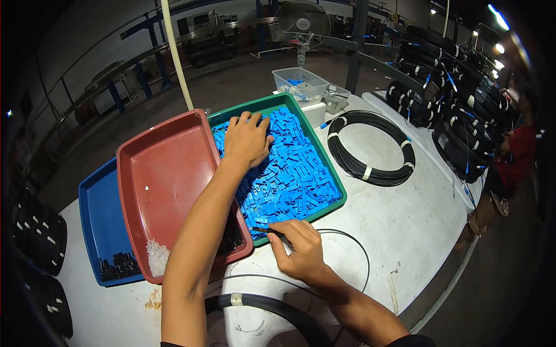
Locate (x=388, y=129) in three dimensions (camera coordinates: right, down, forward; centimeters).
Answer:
(39.3, -16.2, 52.1)

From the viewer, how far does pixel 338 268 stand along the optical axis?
313mm

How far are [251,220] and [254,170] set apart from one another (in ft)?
0.362

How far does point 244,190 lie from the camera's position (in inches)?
14.71

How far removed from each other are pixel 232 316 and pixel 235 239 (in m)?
0.168

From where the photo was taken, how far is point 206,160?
0.400m

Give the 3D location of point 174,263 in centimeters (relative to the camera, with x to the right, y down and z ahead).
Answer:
(-13.2, 11.5, 18.2)

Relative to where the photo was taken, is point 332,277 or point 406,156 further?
point 406,156

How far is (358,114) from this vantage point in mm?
544

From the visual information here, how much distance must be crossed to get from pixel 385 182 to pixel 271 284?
369 millimetres

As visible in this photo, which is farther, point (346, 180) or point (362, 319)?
point (346, 180)

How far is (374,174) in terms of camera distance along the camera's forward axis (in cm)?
40.6

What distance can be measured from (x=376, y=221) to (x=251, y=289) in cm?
31.2

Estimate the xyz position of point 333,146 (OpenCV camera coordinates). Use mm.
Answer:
(158, -79, 474)

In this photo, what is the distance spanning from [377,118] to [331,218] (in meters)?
0.405

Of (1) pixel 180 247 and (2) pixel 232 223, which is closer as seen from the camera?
(1) pixel 180 247

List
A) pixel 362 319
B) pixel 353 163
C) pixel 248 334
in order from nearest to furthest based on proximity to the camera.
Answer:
1. pixel 362 319
2. pixel 248 334
3. pixel 353 163

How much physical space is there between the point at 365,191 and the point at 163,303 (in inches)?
18.66

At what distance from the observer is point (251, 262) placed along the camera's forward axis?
0.331 meters

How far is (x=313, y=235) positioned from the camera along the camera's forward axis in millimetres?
265

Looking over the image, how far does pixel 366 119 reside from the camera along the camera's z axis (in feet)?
1.773

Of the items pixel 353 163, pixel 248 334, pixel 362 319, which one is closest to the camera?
pixel 362 319

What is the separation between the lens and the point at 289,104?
0.447 m
